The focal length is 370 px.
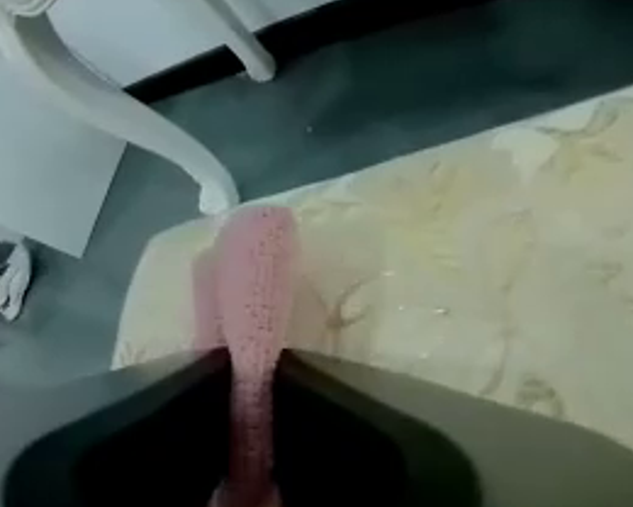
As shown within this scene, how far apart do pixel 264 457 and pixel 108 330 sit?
904 millimetres

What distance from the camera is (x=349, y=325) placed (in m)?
0.11

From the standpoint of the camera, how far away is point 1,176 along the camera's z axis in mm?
765

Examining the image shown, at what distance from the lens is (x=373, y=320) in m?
0.11

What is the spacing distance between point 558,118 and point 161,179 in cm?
97.8

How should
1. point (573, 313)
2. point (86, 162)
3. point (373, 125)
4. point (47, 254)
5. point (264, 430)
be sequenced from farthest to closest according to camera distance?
point (47, 254) → point (86, 162) → point (373, 125) → point (264, 430) → point (573, 313)

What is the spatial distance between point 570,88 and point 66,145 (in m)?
1.24

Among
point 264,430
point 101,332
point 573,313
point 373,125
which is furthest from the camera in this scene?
point 101,332

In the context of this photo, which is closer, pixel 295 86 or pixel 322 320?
pixel 322 320

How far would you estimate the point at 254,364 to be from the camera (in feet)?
0.33

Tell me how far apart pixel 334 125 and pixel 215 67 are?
446 millimetres

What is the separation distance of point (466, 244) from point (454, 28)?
72.8 centimetres

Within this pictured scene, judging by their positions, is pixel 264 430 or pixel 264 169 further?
pixel 264 169

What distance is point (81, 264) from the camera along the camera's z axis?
99.2 centimetres

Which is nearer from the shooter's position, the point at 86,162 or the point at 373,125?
the point at 373,125

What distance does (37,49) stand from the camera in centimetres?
32.9

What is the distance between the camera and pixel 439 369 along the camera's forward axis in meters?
0.10

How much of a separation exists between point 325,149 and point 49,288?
102.3cm

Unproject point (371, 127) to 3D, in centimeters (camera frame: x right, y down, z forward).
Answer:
(10.8, -23.3, 66.7)

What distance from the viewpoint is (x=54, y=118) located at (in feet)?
2.85

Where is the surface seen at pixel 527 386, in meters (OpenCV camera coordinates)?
(0.050, 0.033, 0.084)

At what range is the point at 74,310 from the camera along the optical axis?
3.096 feet

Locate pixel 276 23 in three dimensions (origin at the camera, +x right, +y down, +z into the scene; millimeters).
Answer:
(-83, -532, 741)
